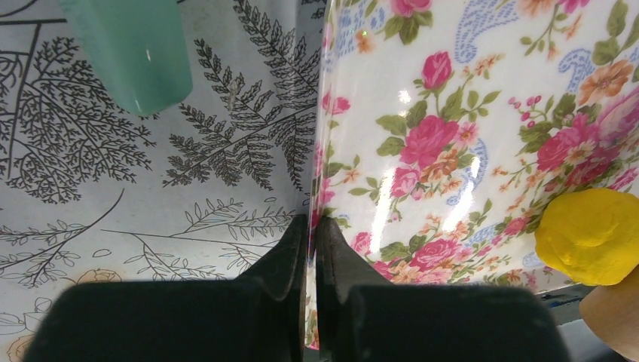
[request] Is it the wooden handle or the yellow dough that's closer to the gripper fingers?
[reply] The yellow dough.
